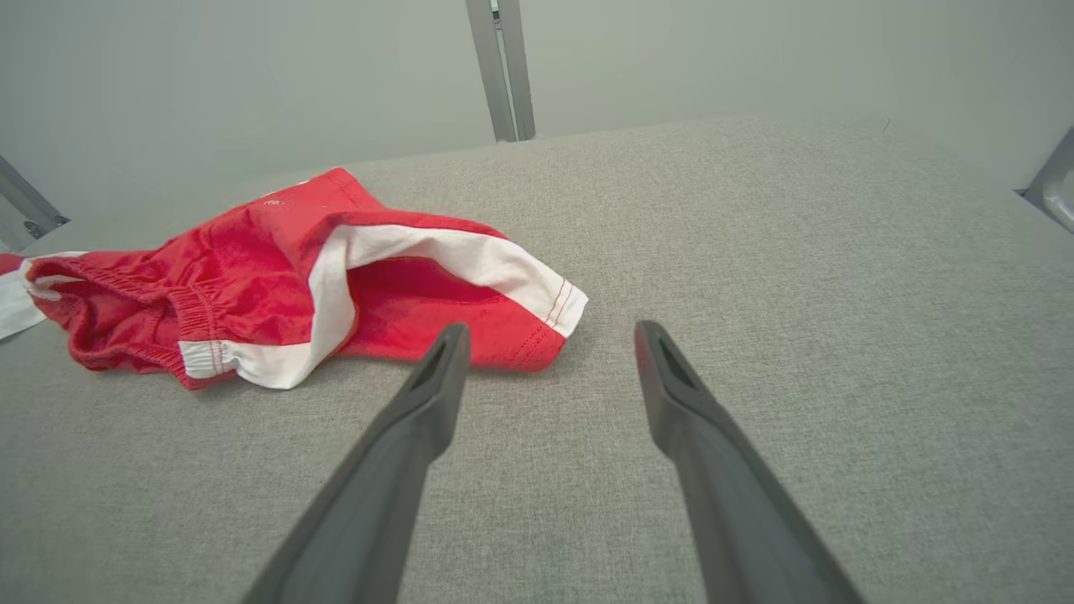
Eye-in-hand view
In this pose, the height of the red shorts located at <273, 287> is 8.5 cm.
